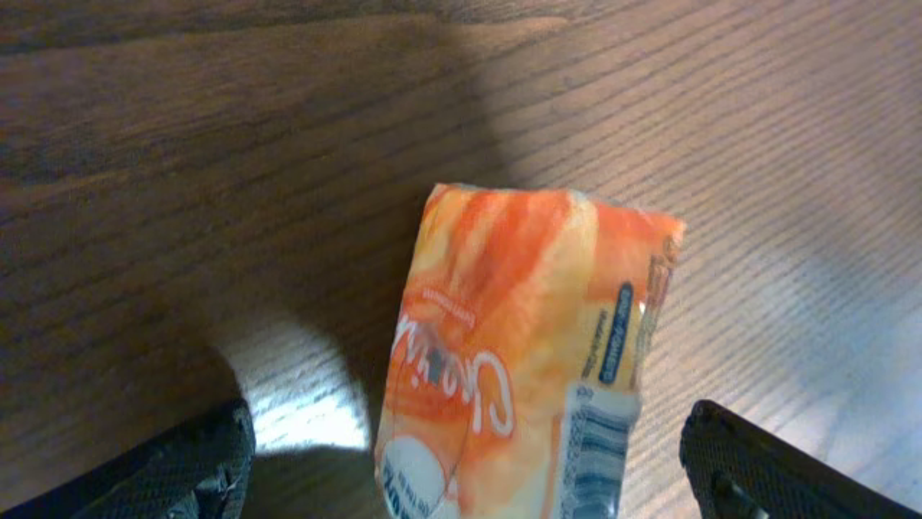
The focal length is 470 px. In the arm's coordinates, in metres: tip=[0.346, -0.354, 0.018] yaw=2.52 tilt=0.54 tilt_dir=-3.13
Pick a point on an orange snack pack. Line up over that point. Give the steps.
Orange snack pack: pixel (542, 267)
Going straight down, the gripper lands at: (425, 389)
Offset right in the picture ≈ -0.002 m
Offset up in the picture ≈ 0.038 m
Picture right, in the arm's axes = (cos(yaw), sin(yaw)) = (cos(2.52), sin(2.52)) = (-0.813, 0.582)
Picture up, in the arm's axes = (-sin(yaw), cos(yaw)) = (-0.582, -0.813)
Move = offset right × picture right + offset up × picture up = -0.002 × (-0.813, 0.582) + 0.038 × (-0.582, -0.813) = (-0.020, -0.032) m
New position = tip + move = (0.346, -0.354) + (-0.020, -0.032) = (0.326, -0.386) m
Distance to move = √((-0.020)² + (-0.032)²) = 0.038 m
Lined up to begin with (within 0.02 m)? 0.038 ≥ 0.02, so no
